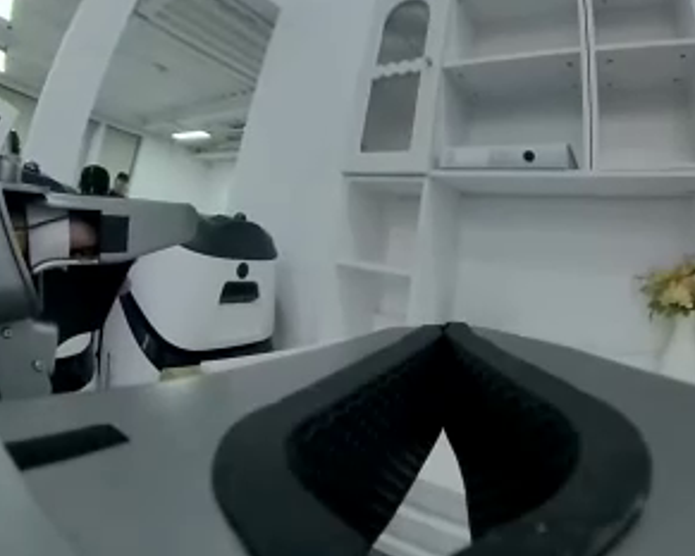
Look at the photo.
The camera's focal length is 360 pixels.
> Out of the surface at (180, 82) and the surface at (211, 44), which is closer in?
the surface at (211, 44)
> Depth reading at the surface at (199, 17)? In millimetres, please.
about 2337 millimetres
> what is distance of the surface at (509, 17) to the camera
In millimetres, please.
about 893 millimetres
> How much distance separates the camera from the surface at (454, 32)? In millimetres, please.
about 862 millimetres
> closest to cam between the surface at (579, 301) and the surface at (409, 215)?
the surface at (579, 301)
